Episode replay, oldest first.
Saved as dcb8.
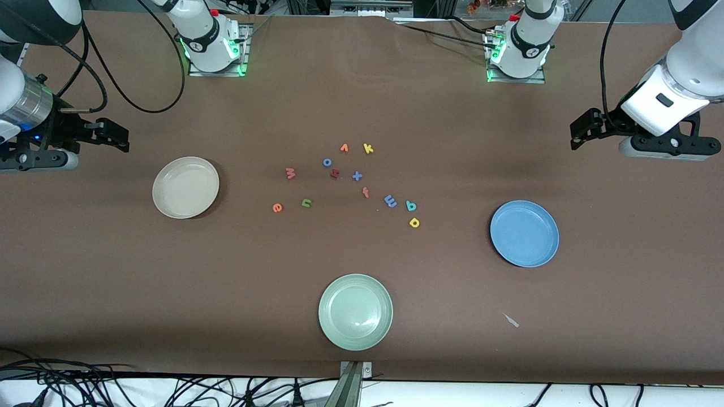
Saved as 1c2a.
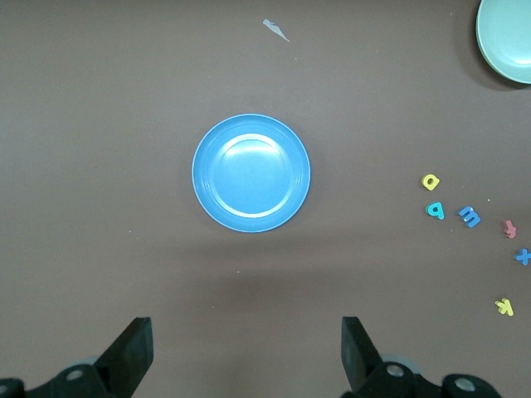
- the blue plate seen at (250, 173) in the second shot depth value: 55.5 cm.
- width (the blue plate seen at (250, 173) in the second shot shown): 20.0 cm.
